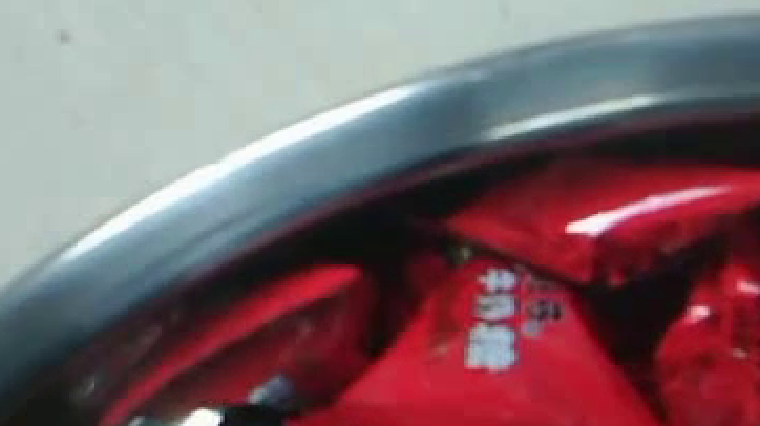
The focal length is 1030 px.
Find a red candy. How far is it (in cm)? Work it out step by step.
Position in the image: (586, 219)
Edge pixels: (619, 283), (627, 161)
Apparent span = sqrt((627 - 619)**2 + (283 - 161)**2) = 122 px
Actual span ~ 1.2 cm
Distance from the camera = focal length * actual span / apparent span = 1030 * 1.2 / 122 = 10.1 cm
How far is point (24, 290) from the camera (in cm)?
8.9
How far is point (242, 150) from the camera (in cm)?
8.9
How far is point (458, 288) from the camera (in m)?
0.094
